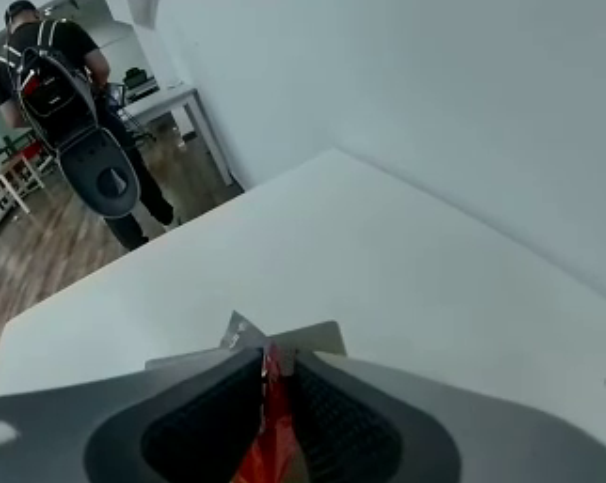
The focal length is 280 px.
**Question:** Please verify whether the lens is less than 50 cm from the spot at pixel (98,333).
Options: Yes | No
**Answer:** Yes

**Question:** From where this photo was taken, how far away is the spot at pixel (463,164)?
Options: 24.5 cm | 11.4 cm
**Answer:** 24.5 cm

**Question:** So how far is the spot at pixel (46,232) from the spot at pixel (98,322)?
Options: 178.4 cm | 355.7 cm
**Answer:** 355.7 cm

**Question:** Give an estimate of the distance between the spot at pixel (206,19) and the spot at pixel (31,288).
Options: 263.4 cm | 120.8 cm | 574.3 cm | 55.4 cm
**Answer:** 263.4 cm

